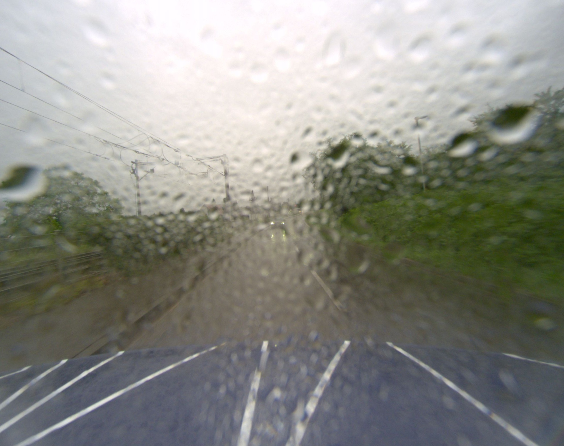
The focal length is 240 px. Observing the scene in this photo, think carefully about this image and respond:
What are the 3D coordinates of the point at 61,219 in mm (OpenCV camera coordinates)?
(-32664, -552, 33496)

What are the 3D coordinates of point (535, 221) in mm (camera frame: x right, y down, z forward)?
(5442, -38, 5592)

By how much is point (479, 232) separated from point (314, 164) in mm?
22127

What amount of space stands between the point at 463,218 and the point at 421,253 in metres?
1.89

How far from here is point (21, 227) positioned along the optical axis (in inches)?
1001

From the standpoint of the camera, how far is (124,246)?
620cm

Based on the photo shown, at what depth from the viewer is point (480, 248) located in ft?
21.7

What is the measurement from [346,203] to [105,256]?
21.9 metres

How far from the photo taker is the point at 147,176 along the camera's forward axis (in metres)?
20.8

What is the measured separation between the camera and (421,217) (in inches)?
370

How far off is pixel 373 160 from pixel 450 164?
24.5 feet

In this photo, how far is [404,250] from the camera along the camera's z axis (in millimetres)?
9525

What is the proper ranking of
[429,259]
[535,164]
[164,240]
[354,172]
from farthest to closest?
[354,172] → [535,164] → [164,240] → [429,259]

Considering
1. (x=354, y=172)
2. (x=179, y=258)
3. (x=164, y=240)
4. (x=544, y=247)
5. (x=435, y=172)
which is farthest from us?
(x=354, y=172)

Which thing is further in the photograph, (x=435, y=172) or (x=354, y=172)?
(x=354, y=172)

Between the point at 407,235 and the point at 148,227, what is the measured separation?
937cm

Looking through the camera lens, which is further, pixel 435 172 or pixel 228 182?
pixel 228 182

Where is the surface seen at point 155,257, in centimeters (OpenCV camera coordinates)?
(-415, 113, 758)

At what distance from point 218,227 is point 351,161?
1612 centimetres

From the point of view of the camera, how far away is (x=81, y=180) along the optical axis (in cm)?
3206

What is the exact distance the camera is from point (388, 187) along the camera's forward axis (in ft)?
81.9

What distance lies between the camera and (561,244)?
16.3 feet

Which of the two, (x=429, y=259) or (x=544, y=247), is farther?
(x=429, y=259)
